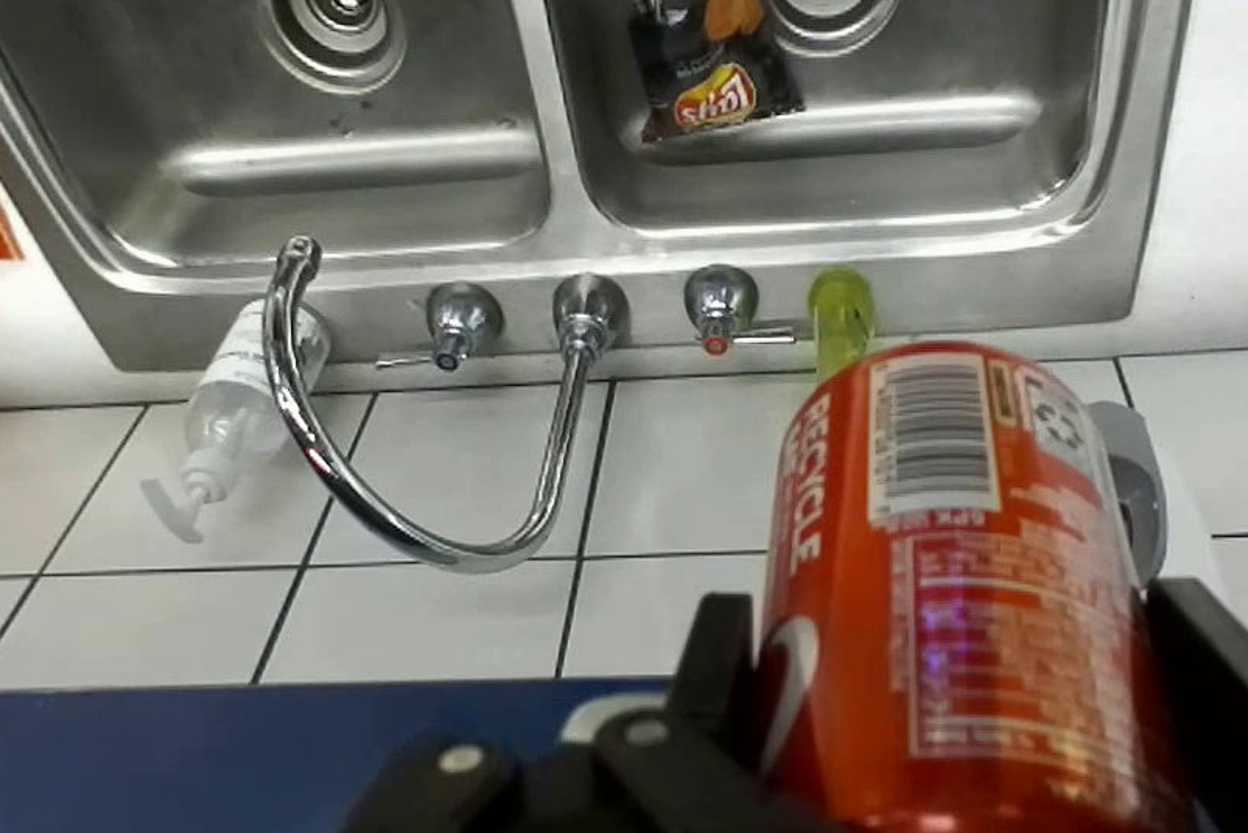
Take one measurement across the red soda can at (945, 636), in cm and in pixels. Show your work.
True span ≈ 5.0 cm
Endpoints: (776, 673), (1141, 595)
Span in pixels = √((1141 - 776)² + (673 - 595)²) = 373 px
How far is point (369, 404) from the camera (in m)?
0.954
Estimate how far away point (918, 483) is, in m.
0.152
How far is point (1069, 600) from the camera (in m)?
0.140
